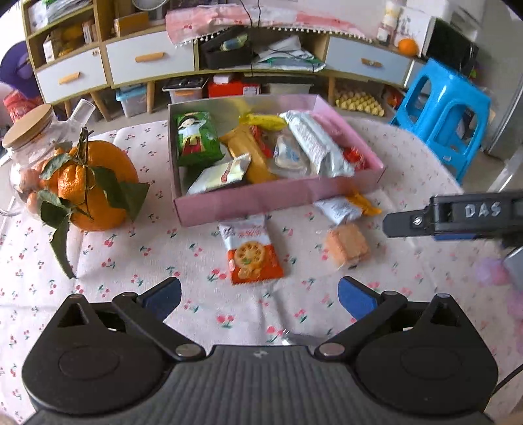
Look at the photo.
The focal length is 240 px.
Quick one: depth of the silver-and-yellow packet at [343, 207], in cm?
25.9
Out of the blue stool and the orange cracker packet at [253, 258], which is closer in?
orange cracker packet
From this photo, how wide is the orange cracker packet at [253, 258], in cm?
4.4
